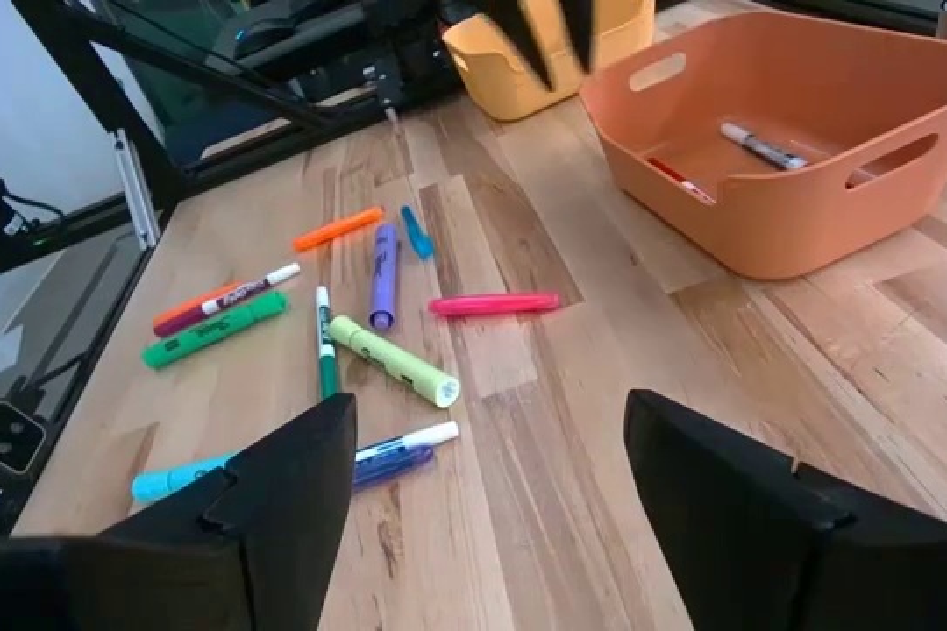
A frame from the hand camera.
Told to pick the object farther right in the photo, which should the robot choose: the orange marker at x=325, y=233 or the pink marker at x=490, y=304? the pink marker
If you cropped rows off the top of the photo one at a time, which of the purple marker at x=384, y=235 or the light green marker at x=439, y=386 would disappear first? the purple marker
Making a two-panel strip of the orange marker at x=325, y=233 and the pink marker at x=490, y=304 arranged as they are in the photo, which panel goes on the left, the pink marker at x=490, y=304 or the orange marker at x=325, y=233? the orange marker
